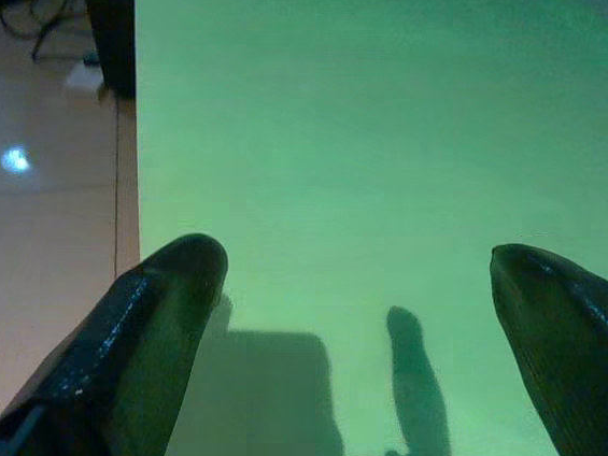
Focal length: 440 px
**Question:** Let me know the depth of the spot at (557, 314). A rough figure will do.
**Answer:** 3in.

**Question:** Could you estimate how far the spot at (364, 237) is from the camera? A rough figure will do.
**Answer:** 8in.

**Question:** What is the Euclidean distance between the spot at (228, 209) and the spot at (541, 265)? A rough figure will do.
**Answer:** 5in.

